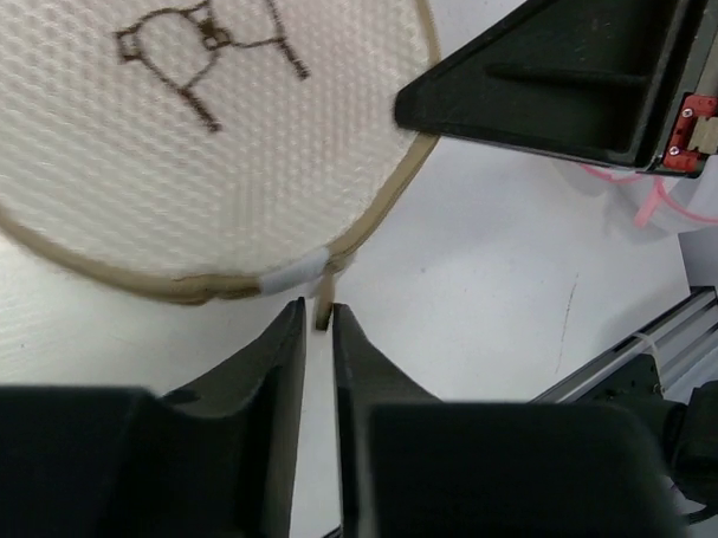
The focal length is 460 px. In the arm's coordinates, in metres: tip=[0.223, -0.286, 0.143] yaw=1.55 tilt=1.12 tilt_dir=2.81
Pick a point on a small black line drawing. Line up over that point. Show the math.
Small black line drawing: at (217, 38)
Where the gripper would land: (203, 316)
Error right in the picture: about -0.036 m (as if seen from straight overhead; perspective puts the point's pixel right of the landing spot)
Error up in the picture: about 0.089 m
Picture right, in the arm's axes = (cos(yaw), sin(yaw)) = (cos(1.55), sin(1.55)) = (0.021, 1.000)
Picture up, in the arm's axes = (-sin(yaw), cos(yaw)) = (-1.000, 0.021)
Move = error right * picture right + error up * picture up = -0.036 * (0.021, 1.000) + 0.089 * (-1.000, 0.021) = (-0.090, -0.034) m
Goal = tip + move = (0.223, -0.286) + (-0.090, -0.034) = (0.133, -0.320) m
Length of the move = sqrt((-0.090)^2 + (-0.034)^2) = 0.096 m
Lined up already (within 0.02 m)? 0.096 >= 0.02, so no
